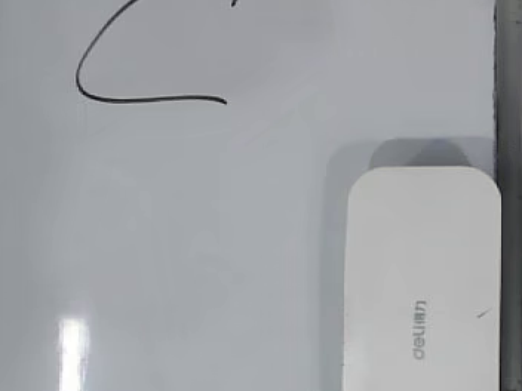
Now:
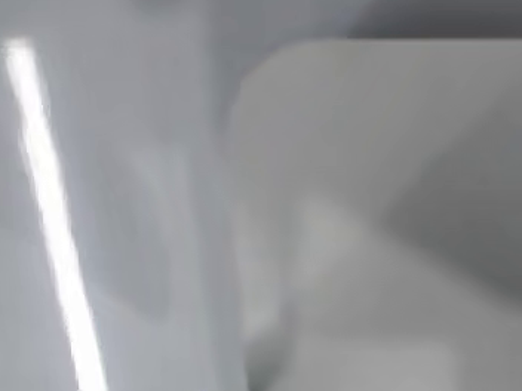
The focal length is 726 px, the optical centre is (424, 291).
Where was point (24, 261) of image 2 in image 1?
[228, 278]
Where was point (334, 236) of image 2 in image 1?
[382, 235]
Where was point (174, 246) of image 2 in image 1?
[302, 270]
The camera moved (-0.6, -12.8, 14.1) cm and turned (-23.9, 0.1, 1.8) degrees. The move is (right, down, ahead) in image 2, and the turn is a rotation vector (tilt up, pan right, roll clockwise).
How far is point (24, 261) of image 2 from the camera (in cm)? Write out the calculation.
In image 1: (228, 278)
Lens distortion: small
With the camera's turn undone = (228, 278) rotated by (23.9, -0.1, -1.8) degrees = (201, -39)
Disparity in y = -39 - 261 = -300 px
Pixels from centre = -39 - 291 = -330 px
Depth = (focal length · move down - pixels from centre · move ahead) / disparity = (726 · (-12.8) - (-330) · 14.1) / (-300) = (-9292.8 - (-4653)) / (-300) = -4639.8 / (-300) = 15.5 cm
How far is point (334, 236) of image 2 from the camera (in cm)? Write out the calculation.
In image 1: (382, 235)
Lens distortion: small
With the camera's turn undone = (382, 235) rotated by (23.9, -0.1, -1.8) degrees = (368, -98)
Disparity in y = -98 - 236 = -334 px
Pixels from centre = -98 - 291 = -389 px
Depth = (focal length · move down - pixels from centre · move ahead) / disparity = (726 · (-12.8) - (-389) · 14.1) / (-334) = (-9292.8 - (-5484.9)) / (-334) = -3807.9 / (-334) = 11.4 cm
